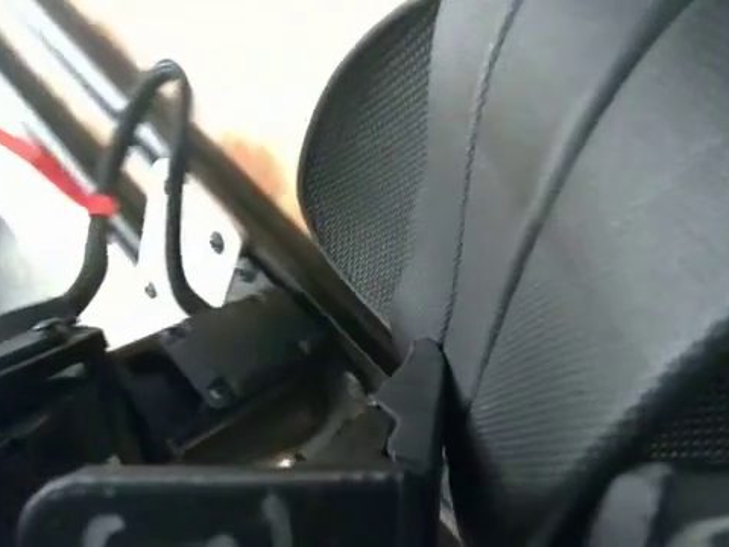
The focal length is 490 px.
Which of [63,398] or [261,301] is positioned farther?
[261,301]

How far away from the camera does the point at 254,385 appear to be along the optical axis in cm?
14.6

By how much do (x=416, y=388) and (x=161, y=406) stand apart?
0.258 ft

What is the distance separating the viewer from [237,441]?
0.146 m

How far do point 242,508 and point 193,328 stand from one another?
11.4 cm

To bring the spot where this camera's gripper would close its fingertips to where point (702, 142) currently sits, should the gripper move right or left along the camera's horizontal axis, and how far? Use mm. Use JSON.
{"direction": "right", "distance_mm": 21}

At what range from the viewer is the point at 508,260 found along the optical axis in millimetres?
82

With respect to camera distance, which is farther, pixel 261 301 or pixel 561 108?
pixel 261 301

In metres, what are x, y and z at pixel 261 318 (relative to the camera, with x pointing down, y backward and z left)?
(0.014, -0.157, 0.031)

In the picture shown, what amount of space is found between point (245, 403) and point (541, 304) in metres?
0.101

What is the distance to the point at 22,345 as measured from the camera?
108mm

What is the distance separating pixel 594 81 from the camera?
67mm

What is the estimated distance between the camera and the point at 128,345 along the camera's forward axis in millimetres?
139

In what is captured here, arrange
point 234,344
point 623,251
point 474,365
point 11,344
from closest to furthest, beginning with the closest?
point 623,251, point 474,365, point 11,344, point 234,344

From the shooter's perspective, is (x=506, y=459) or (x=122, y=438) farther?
(x=122, y=438)

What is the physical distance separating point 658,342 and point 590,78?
0.038 metres

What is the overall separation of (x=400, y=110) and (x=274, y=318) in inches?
2.98

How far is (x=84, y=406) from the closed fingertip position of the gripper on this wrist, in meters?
0.088

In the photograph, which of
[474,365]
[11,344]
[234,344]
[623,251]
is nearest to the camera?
[623,251]

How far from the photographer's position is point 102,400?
0.124 m

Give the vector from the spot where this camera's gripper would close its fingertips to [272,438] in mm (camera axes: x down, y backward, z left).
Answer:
(33, -53, 49)

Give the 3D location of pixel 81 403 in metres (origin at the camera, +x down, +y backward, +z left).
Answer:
(0.031, -0.121, 0.066)

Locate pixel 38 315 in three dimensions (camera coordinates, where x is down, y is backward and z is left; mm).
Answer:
(11, -133, 83)

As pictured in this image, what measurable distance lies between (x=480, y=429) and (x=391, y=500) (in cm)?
5.1

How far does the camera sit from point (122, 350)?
13.6cm

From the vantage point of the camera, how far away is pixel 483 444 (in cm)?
8.1

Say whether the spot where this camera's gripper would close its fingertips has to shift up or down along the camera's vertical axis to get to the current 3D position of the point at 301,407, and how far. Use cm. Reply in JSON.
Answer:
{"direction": "down", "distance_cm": 2.5}
